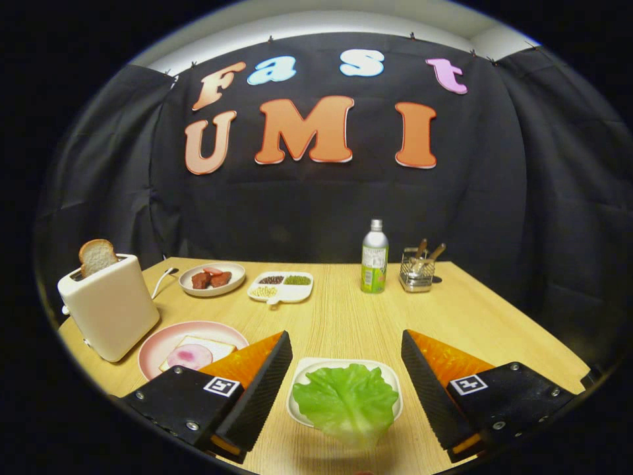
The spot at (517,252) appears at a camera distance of 62.8 centimetres.
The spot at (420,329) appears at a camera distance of 34.6 centimetres.
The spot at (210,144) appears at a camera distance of 82.3 centimetres.
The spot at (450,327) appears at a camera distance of 33.1 centimetres.
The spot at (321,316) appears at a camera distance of 43.5 centimetres.
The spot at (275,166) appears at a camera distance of 79.9 centimetres.
